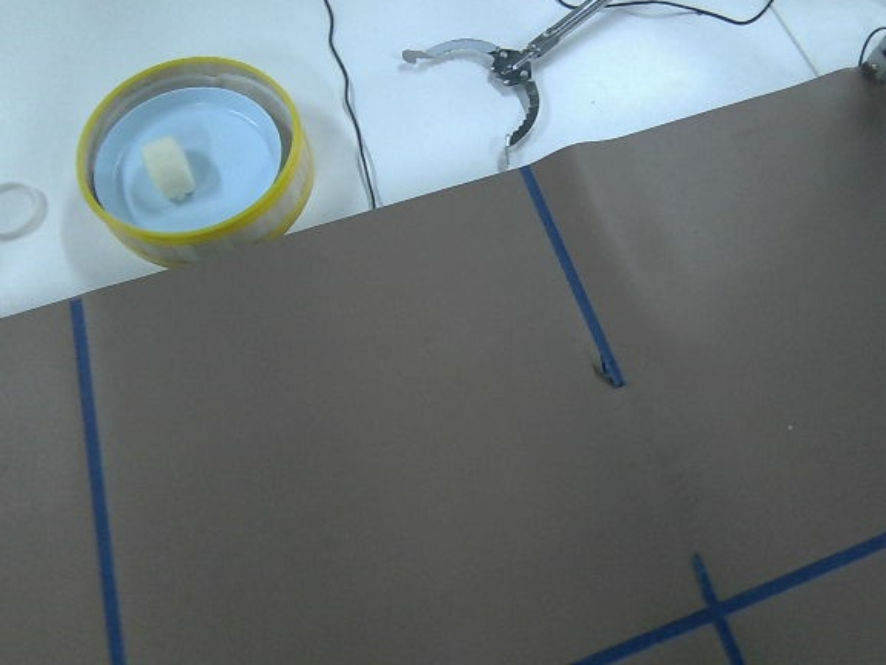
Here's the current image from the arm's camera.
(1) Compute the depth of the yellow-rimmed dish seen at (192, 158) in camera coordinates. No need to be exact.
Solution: 62 cm
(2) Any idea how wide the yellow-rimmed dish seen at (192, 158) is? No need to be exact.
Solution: 18 cm
